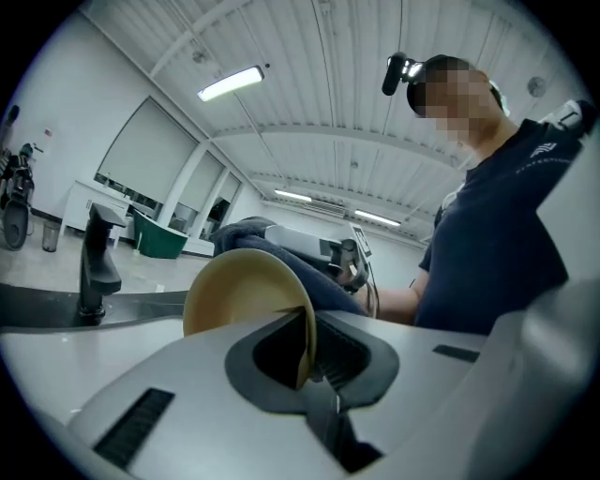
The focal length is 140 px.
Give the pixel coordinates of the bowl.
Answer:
[246, 293]

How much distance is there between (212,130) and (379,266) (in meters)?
5.794

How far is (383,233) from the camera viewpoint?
4.089 meters

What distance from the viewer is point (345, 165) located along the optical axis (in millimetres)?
2491

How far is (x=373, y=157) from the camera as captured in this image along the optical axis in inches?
79.32

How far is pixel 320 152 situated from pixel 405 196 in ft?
6.583

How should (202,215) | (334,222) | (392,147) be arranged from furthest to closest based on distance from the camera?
(334,222), (202,215), (392,147)

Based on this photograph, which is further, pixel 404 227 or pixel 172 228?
pixel 404 227

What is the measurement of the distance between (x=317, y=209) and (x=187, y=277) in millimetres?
3775

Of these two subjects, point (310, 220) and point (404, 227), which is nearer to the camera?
point (404, 227)

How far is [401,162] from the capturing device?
185.0cm

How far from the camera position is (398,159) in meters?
1.830

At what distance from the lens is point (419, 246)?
371.0 centimetres

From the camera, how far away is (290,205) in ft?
15.678

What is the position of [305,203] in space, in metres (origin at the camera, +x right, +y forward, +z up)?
(0.094, 4.523, 1.141)

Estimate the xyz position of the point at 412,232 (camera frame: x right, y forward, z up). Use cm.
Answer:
(331.3, 366.8, 21.1)

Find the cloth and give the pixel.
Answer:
(246, 235)

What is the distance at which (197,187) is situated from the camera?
2918mm

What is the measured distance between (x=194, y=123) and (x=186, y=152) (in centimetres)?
67.9
